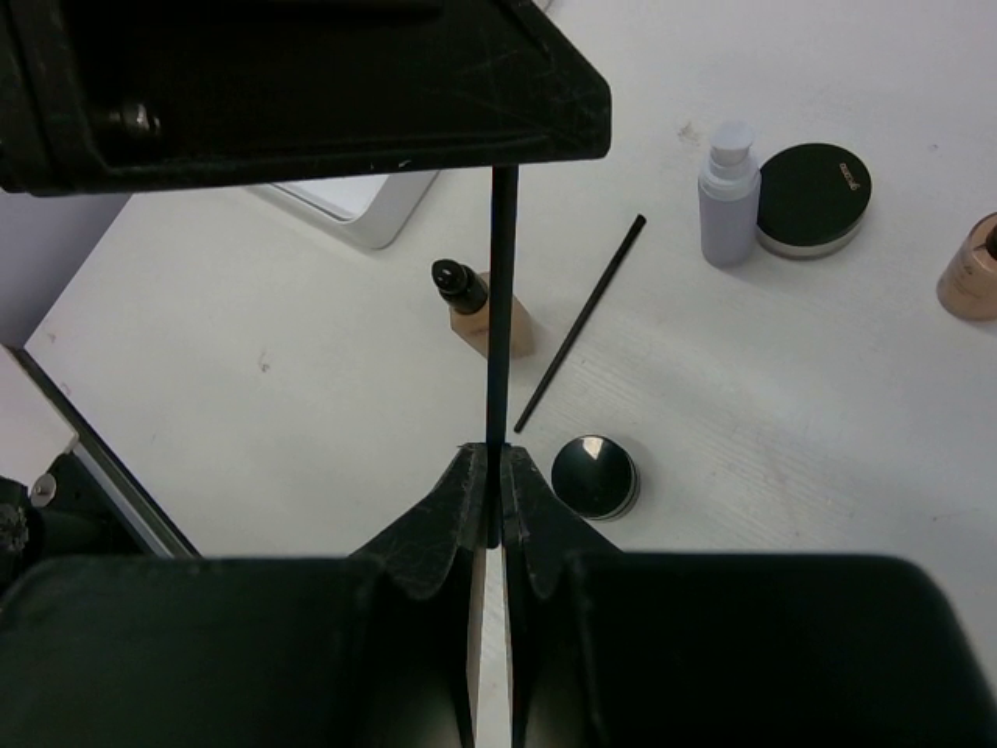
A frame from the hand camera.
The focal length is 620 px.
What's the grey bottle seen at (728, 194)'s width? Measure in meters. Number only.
0.029
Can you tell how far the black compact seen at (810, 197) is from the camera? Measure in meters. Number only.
0.341
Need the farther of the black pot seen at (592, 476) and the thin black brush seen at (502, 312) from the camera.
black pot
